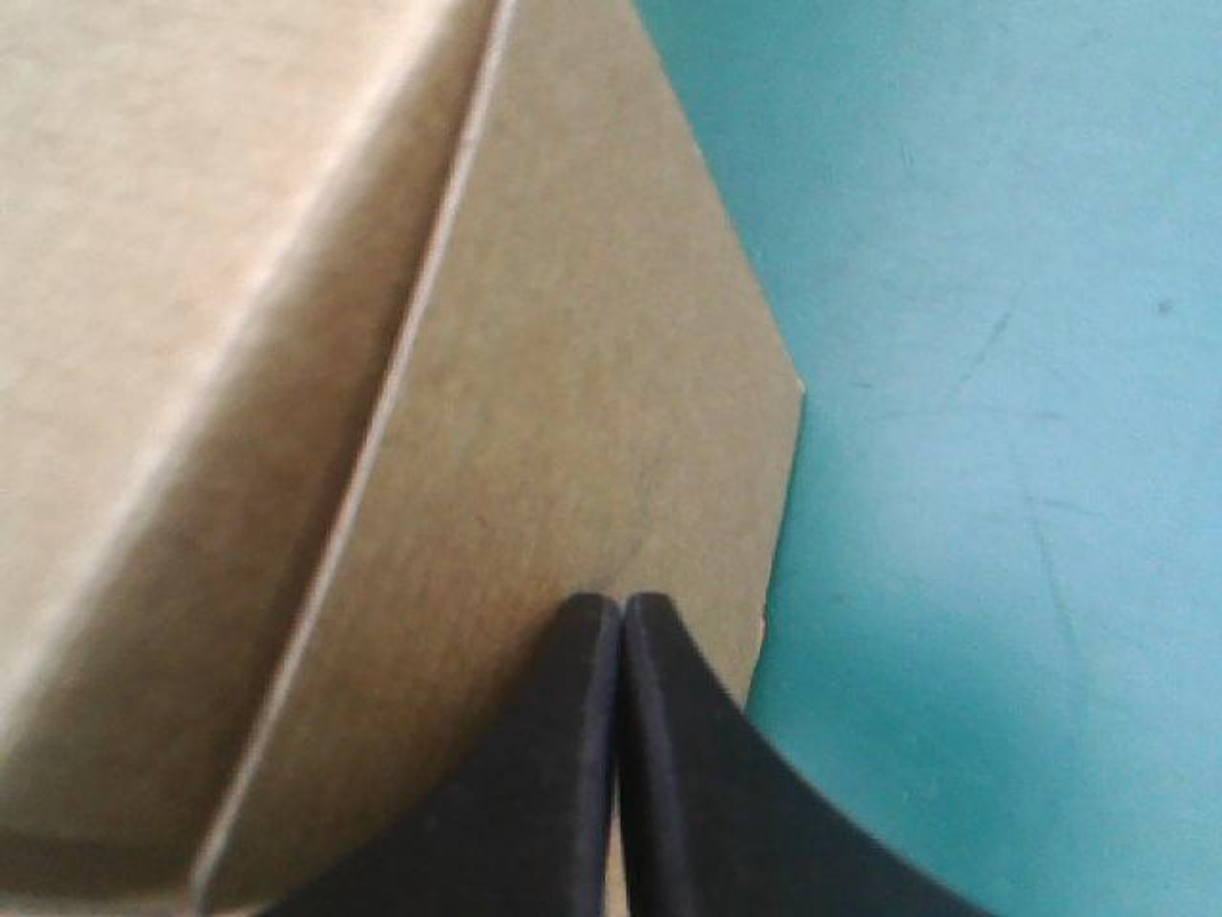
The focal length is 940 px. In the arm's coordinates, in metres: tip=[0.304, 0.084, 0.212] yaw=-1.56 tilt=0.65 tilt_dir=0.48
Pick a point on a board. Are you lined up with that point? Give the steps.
Board: at (537, 383)
Spot straight below the gripper: (761, 643)
Error right in the picture ≈ -0.002 m
Error up in the picture ≈ 0.031 m
Picture right, in the arm's axes = (cos(yaw), sin(yaw)) = (cos(-1.56), sin(-1.56)) = (0.011, -1.000)
Picture up, in the arm's axes = (-sin(yaw), cos(yaw)) = (1.000, 0.011)
Move = error right × picture right + error up × picture up = -0.002 × (0.011, -1.000) + 0.031 × (1.000, 0.011) = (0.031, 0.002) m
Target = tip + move = (0.304, 0.084) + (0.031, 0.002) = (0.335, 0.086) m
Distance to move = √(0.031² + 0.002²) = 0.031 m
Lined up (within 0.02 m)? 0.031 ≥ 0.02, so no
